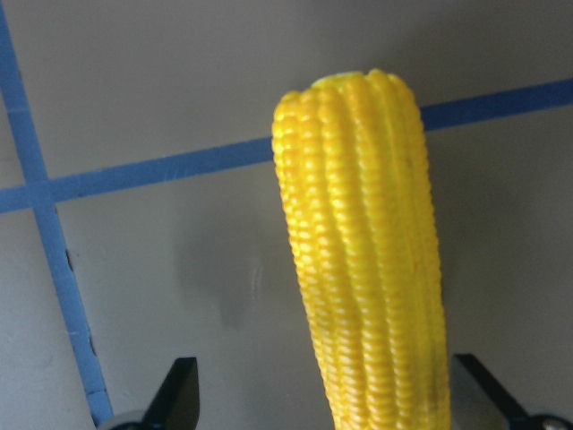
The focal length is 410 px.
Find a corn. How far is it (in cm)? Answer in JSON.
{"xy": [349, 145], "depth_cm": 12.2}
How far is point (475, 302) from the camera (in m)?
0.176
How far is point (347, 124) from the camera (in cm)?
12.2
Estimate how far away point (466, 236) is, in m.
0.172
